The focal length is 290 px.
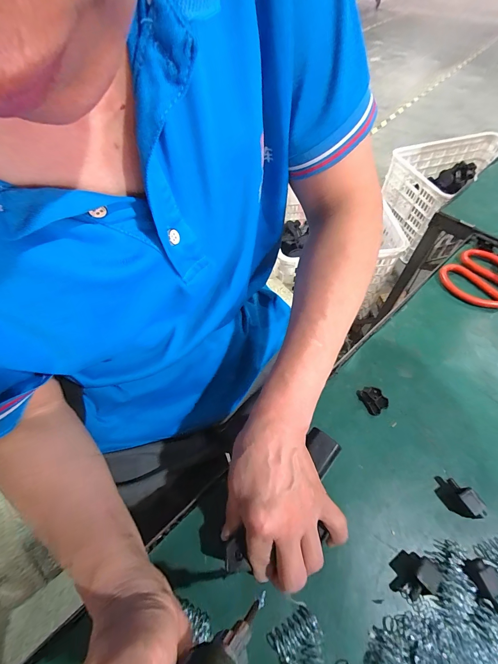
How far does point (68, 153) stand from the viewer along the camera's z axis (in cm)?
15.2

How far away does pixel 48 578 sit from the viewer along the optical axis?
16.10 inches

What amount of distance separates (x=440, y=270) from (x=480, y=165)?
1.483m

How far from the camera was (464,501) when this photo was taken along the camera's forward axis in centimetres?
28.3

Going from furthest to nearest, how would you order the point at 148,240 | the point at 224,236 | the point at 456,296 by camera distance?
1. the point at 456,296
2. the point at 224,236
3. the point at 148,240

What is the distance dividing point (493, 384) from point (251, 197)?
1.220 ft

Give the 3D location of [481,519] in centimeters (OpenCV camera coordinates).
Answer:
(22.6, 18.2, 28.5)

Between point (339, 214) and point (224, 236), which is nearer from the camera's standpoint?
point (224, 236)

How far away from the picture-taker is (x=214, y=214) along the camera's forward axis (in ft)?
0.684

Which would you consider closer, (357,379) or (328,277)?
(328,277)

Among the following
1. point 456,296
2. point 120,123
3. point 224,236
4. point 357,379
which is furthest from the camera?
point 456,296

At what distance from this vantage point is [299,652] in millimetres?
237

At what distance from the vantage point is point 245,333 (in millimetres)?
366

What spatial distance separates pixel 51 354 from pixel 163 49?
21.0 cm

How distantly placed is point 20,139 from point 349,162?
221 millimetres

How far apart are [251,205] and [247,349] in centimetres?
19.4

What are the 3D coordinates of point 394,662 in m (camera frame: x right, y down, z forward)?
(0.116, 0.264, 0.233)

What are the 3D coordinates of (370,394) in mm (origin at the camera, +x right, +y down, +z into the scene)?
(148, 76, 356)

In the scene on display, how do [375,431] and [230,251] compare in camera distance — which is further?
[375,431]

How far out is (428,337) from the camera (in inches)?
15.70

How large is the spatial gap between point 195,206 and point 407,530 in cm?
34.8

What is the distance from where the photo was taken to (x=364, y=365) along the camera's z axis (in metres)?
0.384

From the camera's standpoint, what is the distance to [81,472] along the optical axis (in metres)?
0.243
